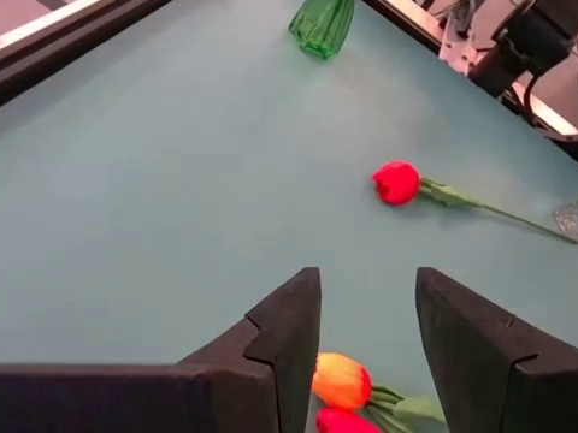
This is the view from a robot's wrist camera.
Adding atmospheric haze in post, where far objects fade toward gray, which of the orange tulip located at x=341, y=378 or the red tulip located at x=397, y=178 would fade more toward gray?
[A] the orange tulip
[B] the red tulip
[B]
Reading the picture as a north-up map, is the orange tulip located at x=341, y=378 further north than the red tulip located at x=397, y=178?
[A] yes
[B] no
[B]
